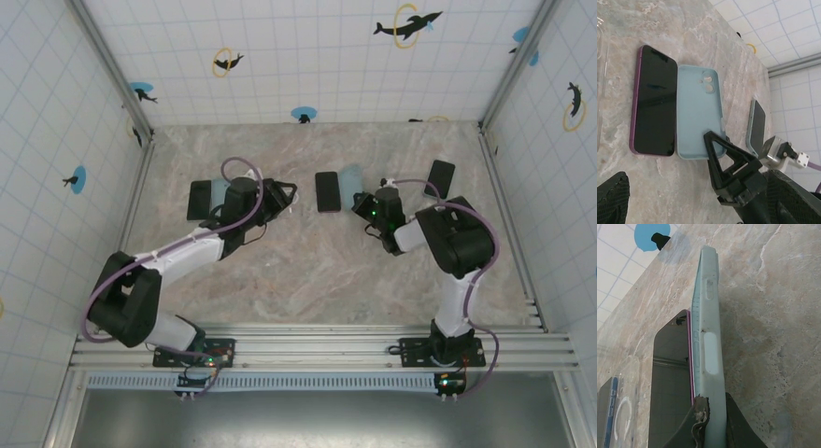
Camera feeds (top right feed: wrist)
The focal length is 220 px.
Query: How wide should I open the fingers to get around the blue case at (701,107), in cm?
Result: Edge to edge, the blue case at (701,107) spans 7.4 cm.
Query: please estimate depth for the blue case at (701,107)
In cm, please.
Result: Looking through the camera, the blue case at (701,107) is about 35.0 cm away.
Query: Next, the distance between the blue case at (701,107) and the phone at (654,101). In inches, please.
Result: The segment joining the blue case at (701,107) and the phone at (654,101) has a length of 3.5 in.
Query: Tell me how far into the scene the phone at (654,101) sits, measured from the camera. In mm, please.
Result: The z-distance from the camera to the phone at (654,101) is 289 mm.
